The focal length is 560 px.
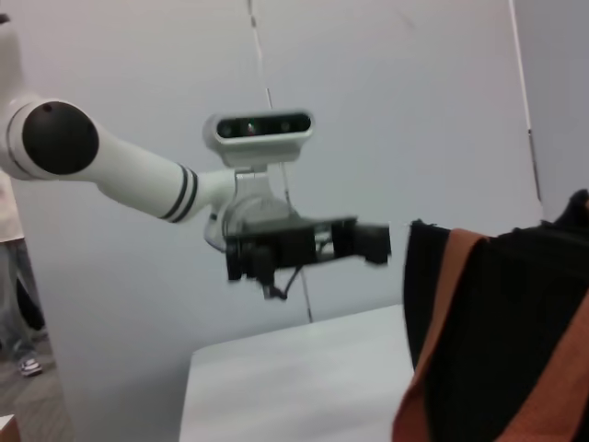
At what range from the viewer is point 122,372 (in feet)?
2.78

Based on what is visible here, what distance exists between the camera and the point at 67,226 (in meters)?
0.82

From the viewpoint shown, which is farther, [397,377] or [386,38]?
[386,38]

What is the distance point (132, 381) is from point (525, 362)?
2.254ft

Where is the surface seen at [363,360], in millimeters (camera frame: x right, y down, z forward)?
(78, 172, 694)

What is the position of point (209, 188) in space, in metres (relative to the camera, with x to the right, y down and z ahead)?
(-0.094, -0.035, 0.569)

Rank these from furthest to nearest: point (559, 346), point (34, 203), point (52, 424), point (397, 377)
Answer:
point (52, 424) → point (34, 203) → point (397, 377) → point (559, 346)

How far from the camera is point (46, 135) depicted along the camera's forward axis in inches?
17.60

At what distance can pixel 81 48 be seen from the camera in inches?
31.66

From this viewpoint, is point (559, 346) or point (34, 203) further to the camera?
point (34, 203)

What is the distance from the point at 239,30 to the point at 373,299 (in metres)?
0.47

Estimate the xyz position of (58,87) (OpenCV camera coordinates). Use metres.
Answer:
(-0.346, -0.192, 0.804)

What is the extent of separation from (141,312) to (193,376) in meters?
0.17

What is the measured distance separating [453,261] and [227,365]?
48.4cm

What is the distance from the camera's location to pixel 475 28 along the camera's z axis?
893mm

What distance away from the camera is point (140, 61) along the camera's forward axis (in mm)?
818

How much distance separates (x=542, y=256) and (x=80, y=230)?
2.263ft

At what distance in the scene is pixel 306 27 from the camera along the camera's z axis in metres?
0.85

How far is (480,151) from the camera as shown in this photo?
916mm

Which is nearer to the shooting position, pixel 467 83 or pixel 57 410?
pixel 467 83

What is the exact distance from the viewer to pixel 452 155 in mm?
909

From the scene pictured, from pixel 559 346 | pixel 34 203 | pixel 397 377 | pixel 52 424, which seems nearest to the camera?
pixel 559 346

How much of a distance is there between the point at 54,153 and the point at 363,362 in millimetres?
427
